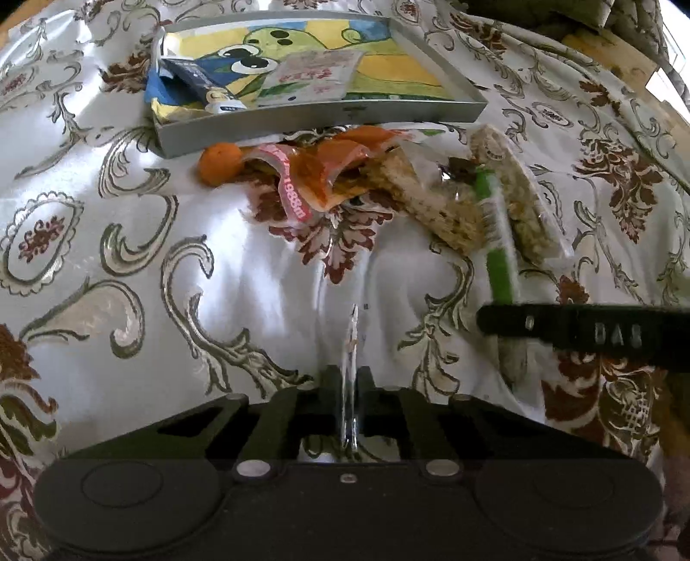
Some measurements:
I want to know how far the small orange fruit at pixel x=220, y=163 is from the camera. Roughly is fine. Somewhere near 200 mm.
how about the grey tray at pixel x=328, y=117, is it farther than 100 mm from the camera Yep
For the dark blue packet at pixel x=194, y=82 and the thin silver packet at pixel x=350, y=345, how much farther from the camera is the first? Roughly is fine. It's 79 mm deeper.
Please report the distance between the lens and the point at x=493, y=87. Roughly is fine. About 413 mm.
